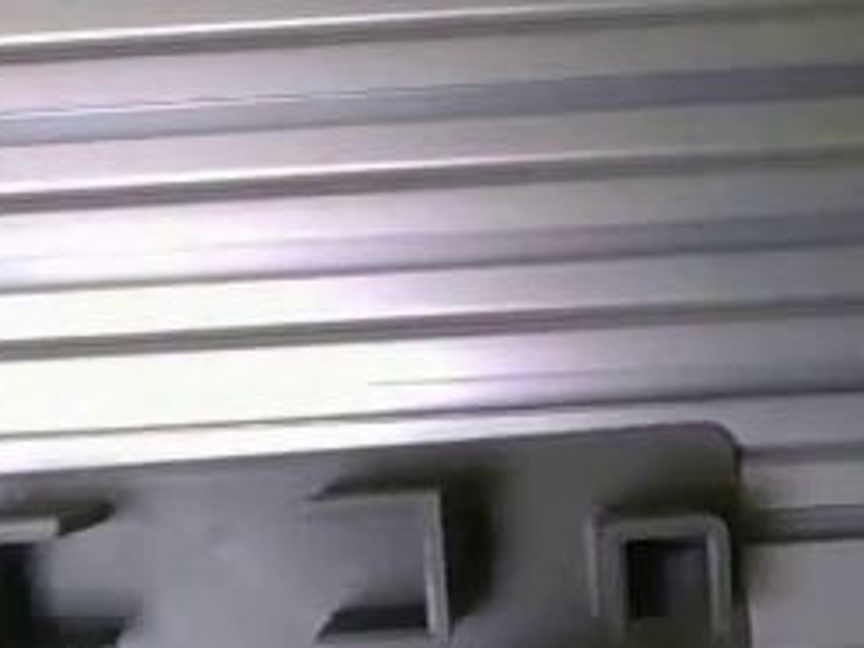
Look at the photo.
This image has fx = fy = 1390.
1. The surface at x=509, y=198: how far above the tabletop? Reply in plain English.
It's 0.0 cm up.
